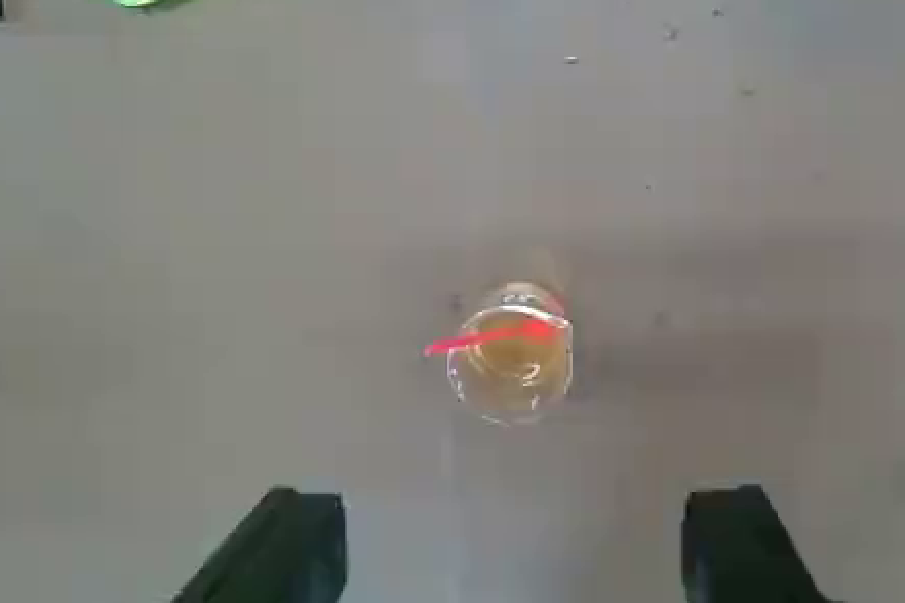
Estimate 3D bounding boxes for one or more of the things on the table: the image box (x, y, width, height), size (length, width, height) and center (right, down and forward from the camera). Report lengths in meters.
1. clear glass cup: [447, 281, 126, 144]; [0.081, 0.077, 0.089]; [0.046, 0.027, 0.545] m

